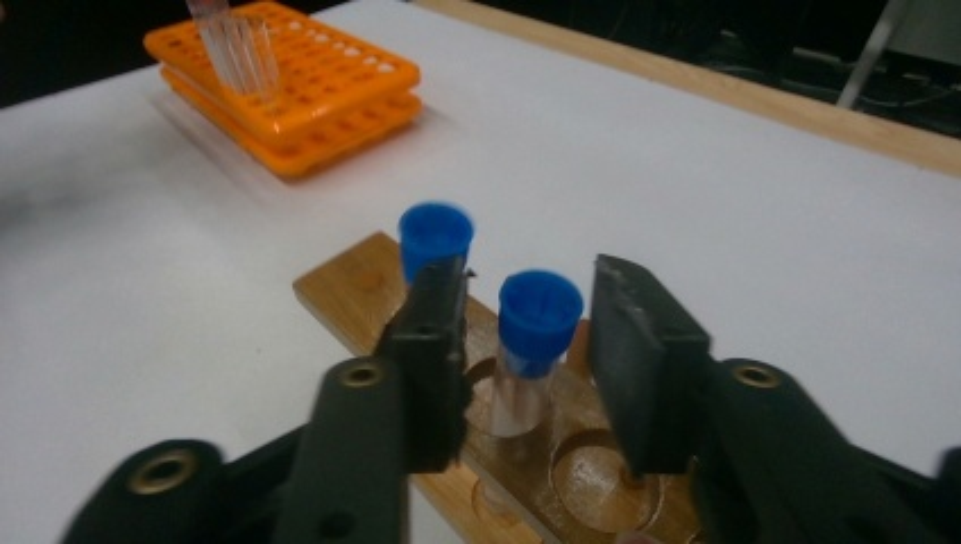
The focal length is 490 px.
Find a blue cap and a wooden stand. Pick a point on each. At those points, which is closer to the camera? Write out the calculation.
Blue cap: pixel (542, 304), depth ~ 8.2 cm
Wooden stand: pixel (551, 472), depth ~ 10.8 cm
Compare the depths: 8.2 < 10.8
Answer: blue cap
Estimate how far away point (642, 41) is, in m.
1.560
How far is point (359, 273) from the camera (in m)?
0.154
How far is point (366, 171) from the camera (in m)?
0.347
